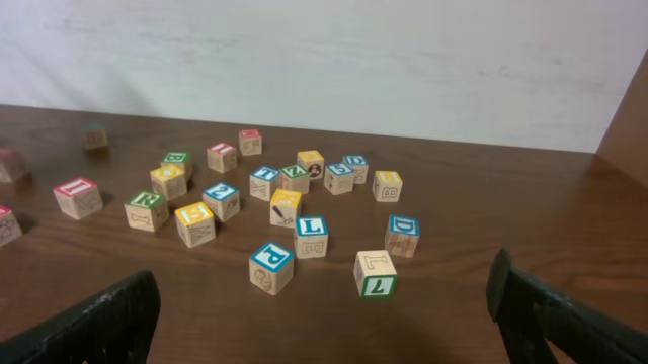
Reading the objects left to right like words in a sentence, does the yellow-faced cube at (194,216) come after or before the blue-edged cube at (311,232)?
a. after
b. before
b
A guess about which side of the yellow-faced cube at (194,216) the blue-edged cube at (311,232) is on turned out incorrect. Which side was guessed, right or left?
a. right
b. left
b
